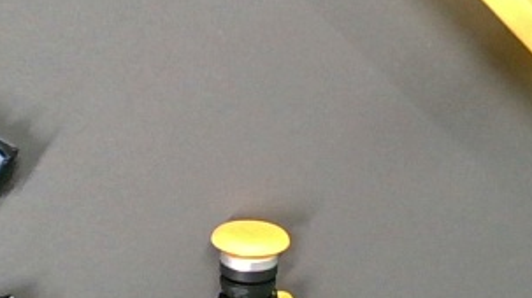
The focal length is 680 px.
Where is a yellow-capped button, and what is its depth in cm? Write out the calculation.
Pixel: (244, 239)
Opposite edges: (211, 239), (288, 239)
Size in the image = 288 - 211 = 77 px
True size ≈ 3.9 cm
Depth = focal length · true size / size in the image = 680 · 3.9 / 77 = 34.4 cm
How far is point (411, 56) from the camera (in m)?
0.349
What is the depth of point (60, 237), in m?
0.352
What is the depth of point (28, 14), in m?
0.332
